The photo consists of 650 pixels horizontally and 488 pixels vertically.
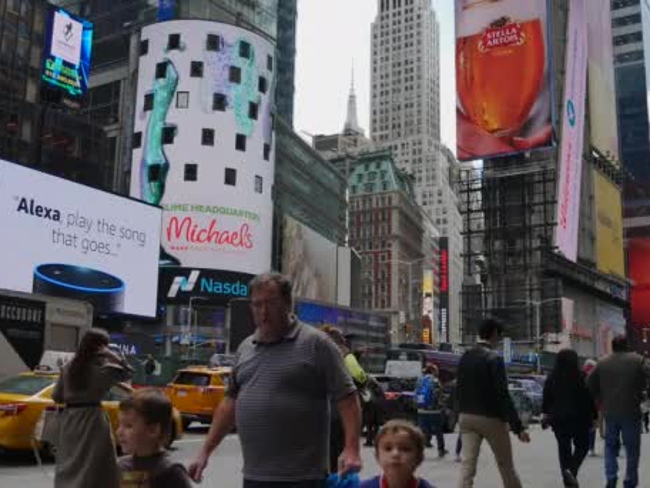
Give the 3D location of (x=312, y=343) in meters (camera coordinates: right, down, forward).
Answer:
(-0.07, 0.54, 4.54)

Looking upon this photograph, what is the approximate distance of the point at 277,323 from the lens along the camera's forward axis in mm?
4567

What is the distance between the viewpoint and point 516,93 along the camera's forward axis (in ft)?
259

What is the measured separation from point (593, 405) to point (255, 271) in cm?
5803

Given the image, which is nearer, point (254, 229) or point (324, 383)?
point (324, 383)

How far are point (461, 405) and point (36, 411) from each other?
6998 mm

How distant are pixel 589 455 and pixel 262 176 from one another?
5458 cm

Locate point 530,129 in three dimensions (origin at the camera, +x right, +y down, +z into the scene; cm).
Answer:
(1968, -1096, 7902)

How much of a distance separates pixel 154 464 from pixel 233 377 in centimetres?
90

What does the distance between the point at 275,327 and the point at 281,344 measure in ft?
0.33

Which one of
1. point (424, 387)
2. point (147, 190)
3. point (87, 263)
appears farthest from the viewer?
point (147, 190)

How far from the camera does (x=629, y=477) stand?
8.86 meters

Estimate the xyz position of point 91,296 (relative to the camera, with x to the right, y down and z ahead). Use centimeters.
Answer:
(-1101, 246, 3939)

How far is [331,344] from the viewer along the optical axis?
15.0ft

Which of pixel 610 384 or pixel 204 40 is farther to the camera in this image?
pixel 204 40

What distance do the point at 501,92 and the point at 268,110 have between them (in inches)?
953

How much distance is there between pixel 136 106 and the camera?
2638 inches

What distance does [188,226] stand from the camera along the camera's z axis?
64.0 m

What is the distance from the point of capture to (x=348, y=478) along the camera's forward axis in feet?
14.2

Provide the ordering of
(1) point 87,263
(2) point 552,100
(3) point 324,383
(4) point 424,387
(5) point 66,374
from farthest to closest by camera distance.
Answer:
(2) point 552,100 → (1) point 87,263 → (4) point 424,387 → (5) point 66,374 → (3) point 324,383

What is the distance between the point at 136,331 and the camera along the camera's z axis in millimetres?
62038

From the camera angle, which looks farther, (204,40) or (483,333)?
(204,40)

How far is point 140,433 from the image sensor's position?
4.03 m
